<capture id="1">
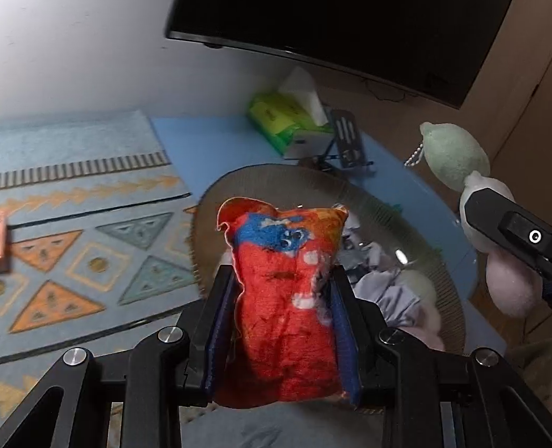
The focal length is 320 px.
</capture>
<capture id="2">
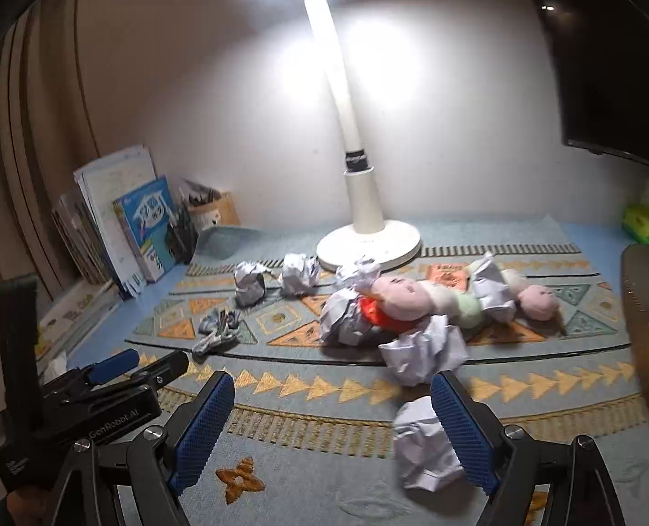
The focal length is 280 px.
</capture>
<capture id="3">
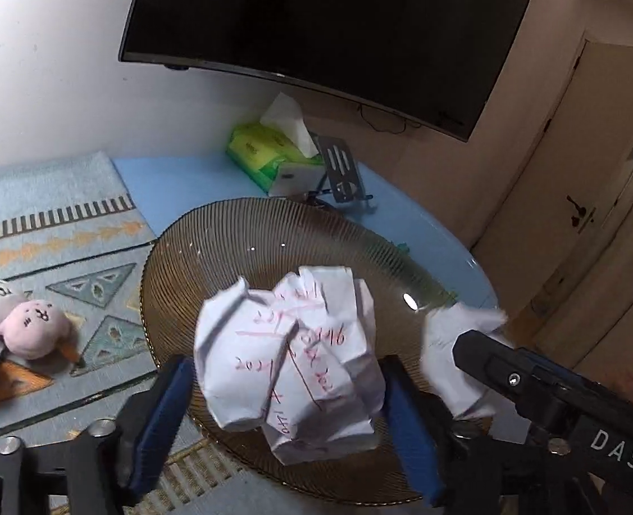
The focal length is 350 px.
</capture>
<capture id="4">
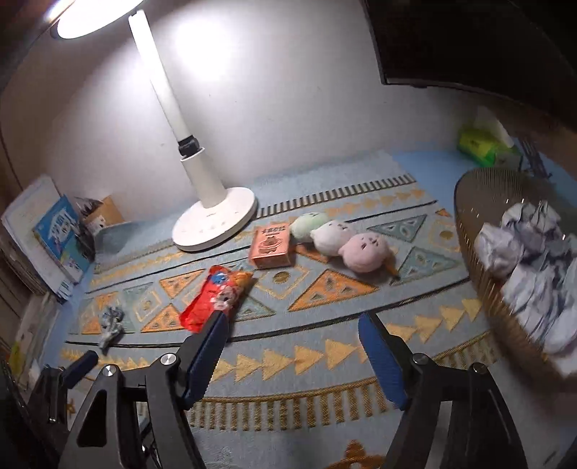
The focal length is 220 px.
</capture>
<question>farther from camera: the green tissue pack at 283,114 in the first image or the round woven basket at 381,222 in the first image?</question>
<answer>The green tissue pack sits farther back.</answer>
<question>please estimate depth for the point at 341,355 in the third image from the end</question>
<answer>I'd say 9.6 inches.</answer>
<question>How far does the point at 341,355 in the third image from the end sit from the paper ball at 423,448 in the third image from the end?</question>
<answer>Straight line: 5.1 inches.</answer>
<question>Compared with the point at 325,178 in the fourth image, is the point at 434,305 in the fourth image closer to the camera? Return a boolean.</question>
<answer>true</answer>
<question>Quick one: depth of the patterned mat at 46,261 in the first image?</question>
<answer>Somewhere near 8.9 inches.</answer>
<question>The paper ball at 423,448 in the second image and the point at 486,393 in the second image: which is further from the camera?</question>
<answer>The point at 486,393 in the second image is deeper.</answer>
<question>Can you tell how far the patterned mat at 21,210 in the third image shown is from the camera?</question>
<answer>It's about 9.8 inches away.</answer>
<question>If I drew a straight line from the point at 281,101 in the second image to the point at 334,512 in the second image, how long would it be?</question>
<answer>Best guess: 21.4 inches.</answer>
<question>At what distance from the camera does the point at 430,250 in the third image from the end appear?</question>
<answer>Its depth is about 14.8 inches.</answer>
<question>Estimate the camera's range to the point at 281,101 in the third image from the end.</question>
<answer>Approximately 16.9 inches.</answer>
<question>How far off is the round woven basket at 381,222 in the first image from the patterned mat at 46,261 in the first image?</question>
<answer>Looks like 13.5 inches.</answer>
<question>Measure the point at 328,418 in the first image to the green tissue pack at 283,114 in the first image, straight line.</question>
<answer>About 16.9 inches.</answer>
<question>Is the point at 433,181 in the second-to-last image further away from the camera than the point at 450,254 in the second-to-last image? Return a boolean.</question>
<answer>true</answer>
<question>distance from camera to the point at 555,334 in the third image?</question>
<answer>About 76.5 inches from the camera.</answer>
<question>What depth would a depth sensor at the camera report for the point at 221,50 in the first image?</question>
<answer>Close to 17.0 inches.</answer>
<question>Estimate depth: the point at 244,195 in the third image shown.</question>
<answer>17.3 inches from the camera.</answer>
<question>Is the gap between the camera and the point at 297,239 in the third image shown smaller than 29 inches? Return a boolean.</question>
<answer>true</answer>
